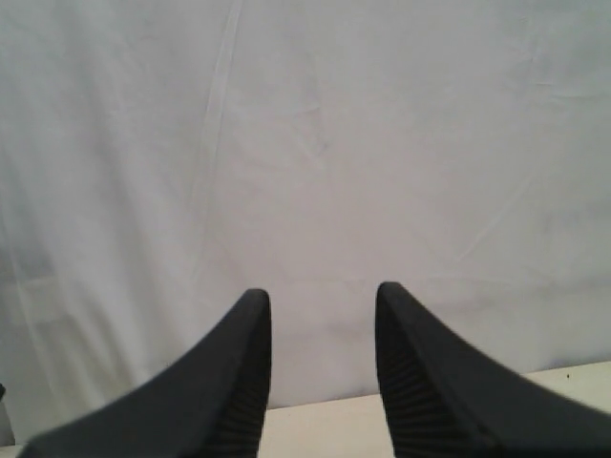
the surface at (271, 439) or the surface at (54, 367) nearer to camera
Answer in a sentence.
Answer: Pretty sure it's the surface at (271, 439).
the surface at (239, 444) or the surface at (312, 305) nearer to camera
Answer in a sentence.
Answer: Pretty sure it's the surface at (239, 444).
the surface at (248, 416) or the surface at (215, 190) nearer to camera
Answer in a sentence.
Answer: Pretty sure it's the surface at (248, 416).
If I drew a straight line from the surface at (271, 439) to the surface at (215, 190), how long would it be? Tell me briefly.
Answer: 370 mm or so.
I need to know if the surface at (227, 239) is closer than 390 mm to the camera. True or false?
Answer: false
